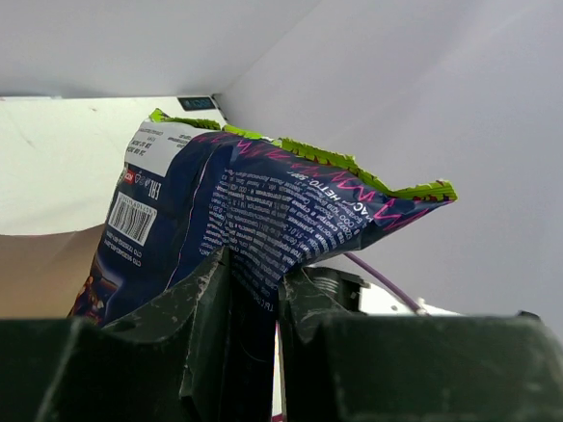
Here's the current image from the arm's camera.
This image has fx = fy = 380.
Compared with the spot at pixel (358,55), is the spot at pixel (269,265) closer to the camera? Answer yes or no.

Yes.

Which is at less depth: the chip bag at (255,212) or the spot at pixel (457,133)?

chip bag at (255,212)

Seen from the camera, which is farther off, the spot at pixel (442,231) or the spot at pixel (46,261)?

spot at pixel (442,231)

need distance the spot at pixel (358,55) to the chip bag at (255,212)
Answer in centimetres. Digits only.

72

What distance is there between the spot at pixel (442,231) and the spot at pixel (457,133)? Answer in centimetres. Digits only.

20

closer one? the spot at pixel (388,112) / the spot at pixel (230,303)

spot at pixel (230,303)

